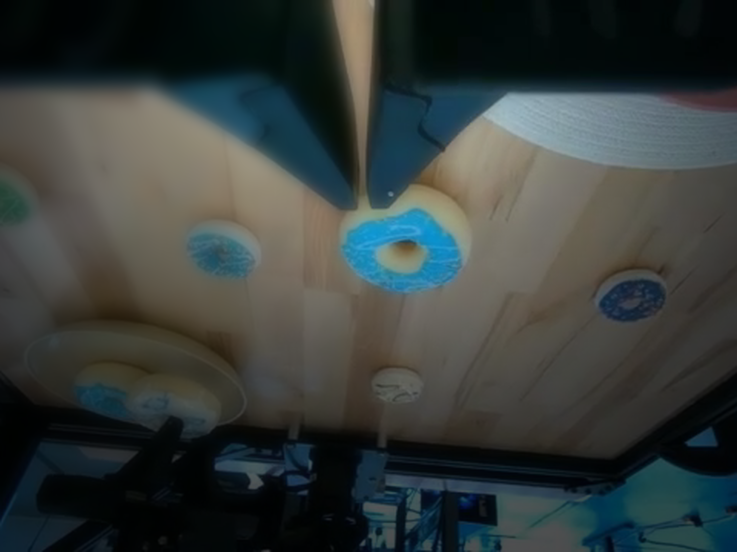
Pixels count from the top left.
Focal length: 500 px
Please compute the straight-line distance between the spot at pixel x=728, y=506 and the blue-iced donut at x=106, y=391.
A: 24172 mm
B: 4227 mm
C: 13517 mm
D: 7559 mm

B

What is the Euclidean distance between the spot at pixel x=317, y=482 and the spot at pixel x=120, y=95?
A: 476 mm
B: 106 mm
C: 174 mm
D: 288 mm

A

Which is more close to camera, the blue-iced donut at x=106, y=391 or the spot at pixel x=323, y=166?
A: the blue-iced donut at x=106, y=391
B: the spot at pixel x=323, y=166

B

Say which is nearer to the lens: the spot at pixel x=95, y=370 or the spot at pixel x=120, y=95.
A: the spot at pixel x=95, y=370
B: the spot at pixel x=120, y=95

B

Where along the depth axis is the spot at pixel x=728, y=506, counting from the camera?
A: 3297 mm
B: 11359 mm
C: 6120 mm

A

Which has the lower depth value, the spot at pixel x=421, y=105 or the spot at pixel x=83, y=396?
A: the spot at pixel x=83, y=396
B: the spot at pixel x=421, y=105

B

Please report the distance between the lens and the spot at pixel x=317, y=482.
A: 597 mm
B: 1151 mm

A

